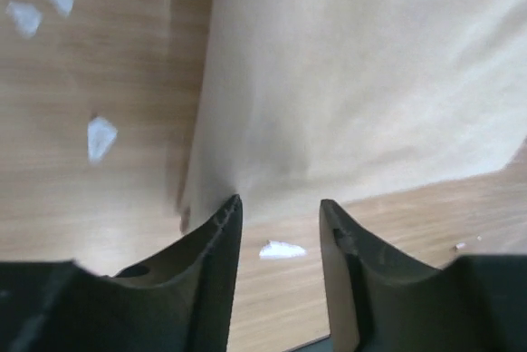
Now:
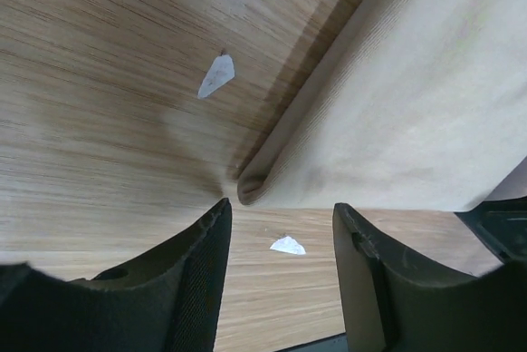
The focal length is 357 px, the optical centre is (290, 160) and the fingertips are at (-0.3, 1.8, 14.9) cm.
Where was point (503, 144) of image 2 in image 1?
[506, 95]
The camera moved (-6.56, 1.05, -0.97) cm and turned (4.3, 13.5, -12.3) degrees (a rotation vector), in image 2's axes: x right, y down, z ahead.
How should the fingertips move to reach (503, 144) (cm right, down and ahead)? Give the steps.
Match in image 1: (506, 95)
Lens distortion: small
Corrected for the turn = (506, 95) rotated by (-4.3, -13.5, 12.3) degrees = (408, 161)
Disparity in x = 408 - 503 = -95 px
Pixels from centre = 408 - 290 = 118 px
Depth = (focal length × move right - pixels from centre × move ahead) / disparity = (357 × (-6.56) - 118 × (-0.97)) / (-95) = (-2341.92 - (-114.46)) / (-95) = -2227.46 / (-95) = 23.4 cm
Right of the camera ≈ 14.1 cm
Down from the camera ≈ -1.1 cm
Offset = (right, down, depth) - fingertips = (14.1, -1.1, 23.4) - (-0.3, 1.8, 14.9) = (14.4, -2.9, 8.5) cm
Between the fingers? no
